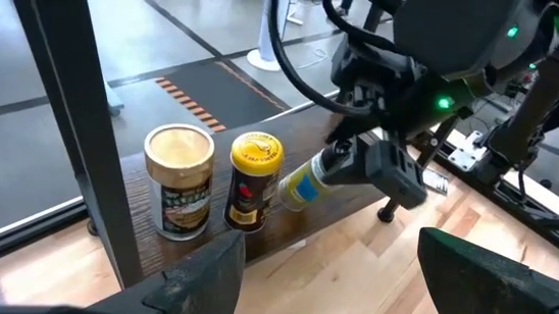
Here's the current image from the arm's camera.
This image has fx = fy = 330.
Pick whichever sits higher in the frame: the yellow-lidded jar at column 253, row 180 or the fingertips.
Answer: The yellow-lidded jar at column 253, row 180.
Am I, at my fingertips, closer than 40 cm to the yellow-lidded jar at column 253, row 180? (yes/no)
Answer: Yes.
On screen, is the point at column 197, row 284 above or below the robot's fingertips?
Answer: Below.
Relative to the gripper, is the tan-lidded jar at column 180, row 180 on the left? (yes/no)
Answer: Yes.
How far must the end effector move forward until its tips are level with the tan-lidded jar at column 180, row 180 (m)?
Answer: 0.18 m.
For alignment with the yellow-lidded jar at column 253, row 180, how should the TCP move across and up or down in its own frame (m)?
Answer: 0.05 m to the left, then 0.05 m down.
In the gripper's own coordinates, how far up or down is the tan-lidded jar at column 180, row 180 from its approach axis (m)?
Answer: 0.04 m down.
